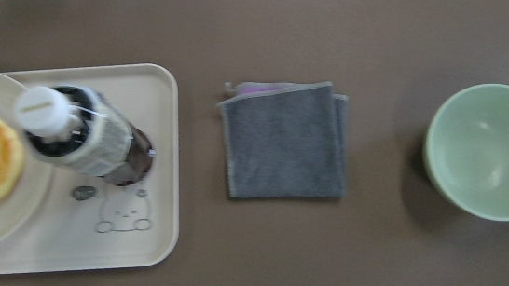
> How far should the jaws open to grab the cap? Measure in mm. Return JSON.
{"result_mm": 38}
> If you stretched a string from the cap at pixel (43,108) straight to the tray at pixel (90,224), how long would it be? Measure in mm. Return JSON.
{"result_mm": 195}
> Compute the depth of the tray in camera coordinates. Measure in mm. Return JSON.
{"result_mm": 467}
